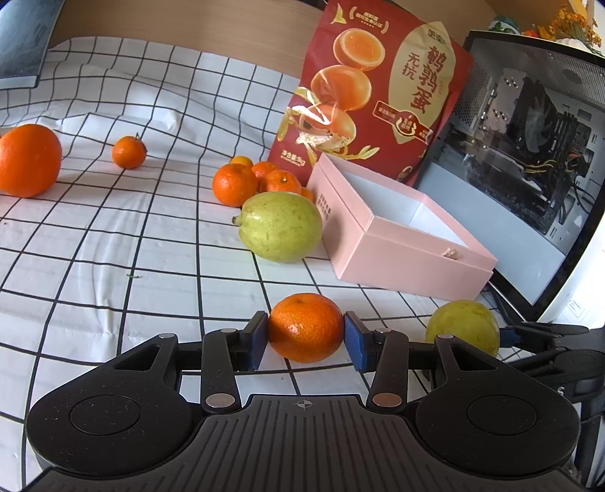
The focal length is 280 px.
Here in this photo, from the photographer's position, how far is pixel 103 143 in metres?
0.285

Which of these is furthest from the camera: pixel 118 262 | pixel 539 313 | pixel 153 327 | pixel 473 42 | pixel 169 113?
pixel 473 42

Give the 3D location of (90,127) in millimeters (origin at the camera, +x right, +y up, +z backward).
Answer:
(-284, 163, -272)

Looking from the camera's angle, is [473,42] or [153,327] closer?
[153,327]

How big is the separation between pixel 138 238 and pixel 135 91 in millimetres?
263

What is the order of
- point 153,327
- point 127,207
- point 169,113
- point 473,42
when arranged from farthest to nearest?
1. point 473,42
2. point 169,113
3. point 127,207
4. point 153,327

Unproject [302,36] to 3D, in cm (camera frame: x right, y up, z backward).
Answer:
(-0.1, 35.8, -37.7)

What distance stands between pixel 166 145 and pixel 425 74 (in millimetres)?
405

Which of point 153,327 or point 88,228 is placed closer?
point 153,327

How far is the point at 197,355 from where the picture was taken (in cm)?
8.9

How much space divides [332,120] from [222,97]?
184mm

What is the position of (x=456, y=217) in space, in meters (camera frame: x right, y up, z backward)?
(0.256, 0.053, -0.420)

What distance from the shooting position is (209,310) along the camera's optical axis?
16.8cm

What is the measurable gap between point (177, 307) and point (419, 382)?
0.172 metres

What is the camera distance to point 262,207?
20.6 cm

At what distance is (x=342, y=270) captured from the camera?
0.246m

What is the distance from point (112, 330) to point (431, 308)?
0.281m

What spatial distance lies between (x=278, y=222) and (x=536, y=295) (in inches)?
13.30

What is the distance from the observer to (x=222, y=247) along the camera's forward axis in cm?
22.9

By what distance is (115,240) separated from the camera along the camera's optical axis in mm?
181

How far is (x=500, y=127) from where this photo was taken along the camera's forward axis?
346 millimetres

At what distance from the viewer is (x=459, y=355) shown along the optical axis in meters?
0.081

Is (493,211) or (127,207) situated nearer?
(127,207)
